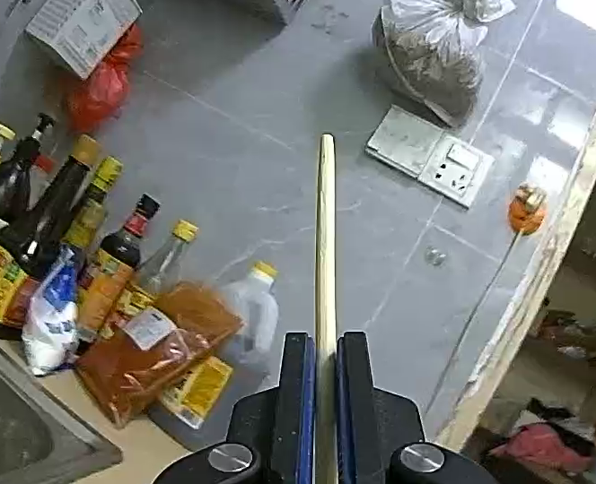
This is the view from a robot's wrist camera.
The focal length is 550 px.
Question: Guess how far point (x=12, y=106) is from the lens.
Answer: 70.8 cm

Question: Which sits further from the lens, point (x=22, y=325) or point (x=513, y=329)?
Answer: point (x=513, y=329)

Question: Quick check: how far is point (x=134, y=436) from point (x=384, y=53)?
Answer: 59.1 cm

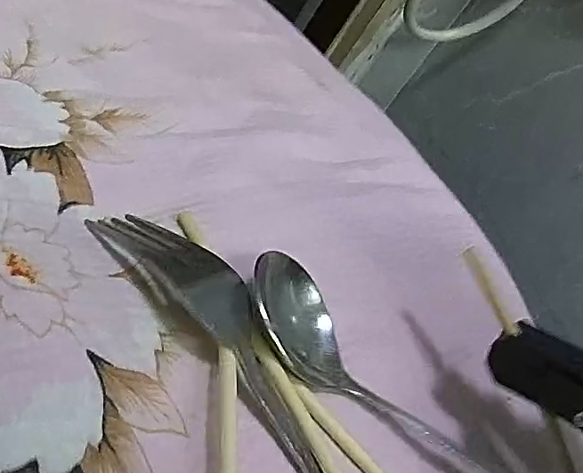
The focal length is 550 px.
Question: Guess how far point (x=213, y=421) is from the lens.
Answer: 13.7 cm

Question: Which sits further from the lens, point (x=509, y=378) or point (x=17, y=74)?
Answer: point (x=17, y=74)

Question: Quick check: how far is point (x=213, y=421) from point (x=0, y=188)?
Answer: 9.8 cm

